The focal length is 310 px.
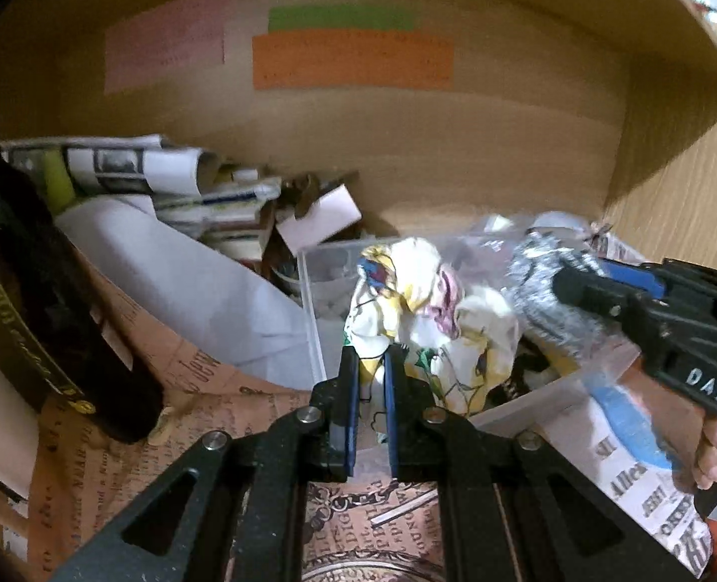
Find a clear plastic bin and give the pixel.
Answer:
(318, 305)

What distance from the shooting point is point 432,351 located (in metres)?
0.12

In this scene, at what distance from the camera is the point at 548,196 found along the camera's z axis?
0.36 meters

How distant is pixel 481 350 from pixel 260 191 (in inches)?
7.22

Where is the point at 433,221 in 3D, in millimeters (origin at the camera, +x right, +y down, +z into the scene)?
(91, -85, 364)

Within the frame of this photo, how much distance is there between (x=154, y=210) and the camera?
0.555ft

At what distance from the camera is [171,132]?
24.2cm

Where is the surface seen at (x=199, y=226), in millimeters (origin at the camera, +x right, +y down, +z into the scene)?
(-112, -44, 193)

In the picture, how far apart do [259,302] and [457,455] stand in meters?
0.20

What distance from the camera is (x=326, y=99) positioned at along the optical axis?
0.844 ft

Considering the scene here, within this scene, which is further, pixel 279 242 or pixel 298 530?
pixel 279 242

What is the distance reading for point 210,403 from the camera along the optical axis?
19.8 cm

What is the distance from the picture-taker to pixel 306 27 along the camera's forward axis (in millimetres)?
206

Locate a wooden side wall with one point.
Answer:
(683,194)

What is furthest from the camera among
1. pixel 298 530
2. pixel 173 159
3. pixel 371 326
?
pixel 173 159

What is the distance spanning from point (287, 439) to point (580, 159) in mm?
478

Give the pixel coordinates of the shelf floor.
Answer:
(122,455)

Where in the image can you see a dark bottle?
[38, 315]

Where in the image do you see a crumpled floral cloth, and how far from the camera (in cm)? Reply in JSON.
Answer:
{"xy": [423, 315], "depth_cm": 12.7}

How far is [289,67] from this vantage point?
23.1 centimetres

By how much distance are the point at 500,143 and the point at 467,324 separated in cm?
28.9

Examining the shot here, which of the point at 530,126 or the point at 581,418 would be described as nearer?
the point at 581,418
